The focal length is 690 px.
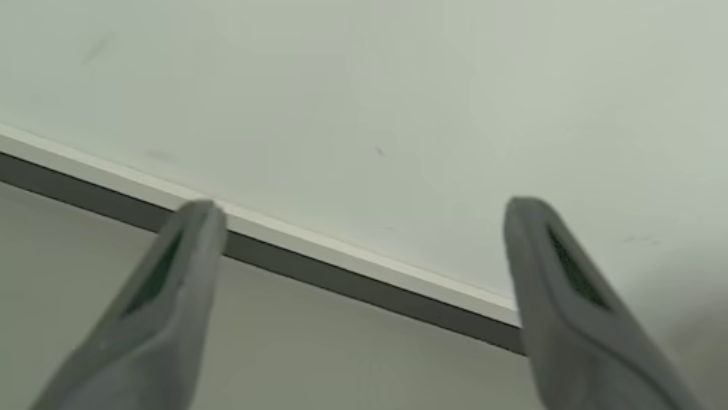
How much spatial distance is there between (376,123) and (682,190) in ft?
1.039

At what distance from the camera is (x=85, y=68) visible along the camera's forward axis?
2.083 feet

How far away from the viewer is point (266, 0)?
58.8 cm

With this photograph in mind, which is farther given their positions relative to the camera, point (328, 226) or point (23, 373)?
point (328, 226)

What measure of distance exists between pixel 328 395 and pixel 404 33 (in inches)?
14.22

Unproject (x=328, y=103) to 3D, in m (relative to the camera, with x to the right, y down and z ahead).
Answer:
(-0.034, -0.096, 0.652)

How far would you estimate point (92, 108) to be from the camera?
661 millimetres

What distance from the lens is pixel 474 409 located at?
0.766 metres

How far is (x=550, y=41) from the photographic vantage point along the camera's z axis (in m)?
0.604

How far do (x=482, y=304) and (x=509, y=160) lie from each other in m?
0.193

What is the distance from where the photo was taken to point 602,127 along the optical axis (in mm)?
660

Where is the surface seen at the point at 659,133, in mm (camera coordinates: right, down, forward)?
(281, -69, 662)

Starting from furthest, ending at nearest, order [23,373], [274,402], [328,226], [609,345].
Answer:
[328,226] → [274,402] → [23,373] → [609,345]

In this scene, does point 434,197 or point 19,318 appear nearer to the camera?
point 19,318

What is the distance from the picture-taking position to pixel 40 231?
69.1 centimetres

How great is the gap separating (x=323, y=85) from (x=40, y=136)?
0.293 m

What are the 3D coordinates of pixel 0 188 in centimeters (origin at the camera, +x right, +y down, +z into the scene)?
(-37.8, -1.7, 70.6)

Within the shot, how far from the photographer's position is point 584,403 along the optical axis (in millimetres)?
81

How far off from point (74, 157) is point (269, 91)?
21.7 centimetres

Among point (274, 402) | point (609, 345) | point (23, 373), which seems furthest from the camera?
point (274, 402)

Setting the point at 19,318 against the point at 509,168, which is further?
the point at 509,168

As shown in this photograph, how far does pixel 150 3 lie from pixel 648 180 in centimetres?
50.5

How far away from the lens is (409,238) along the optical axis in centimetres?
75.4
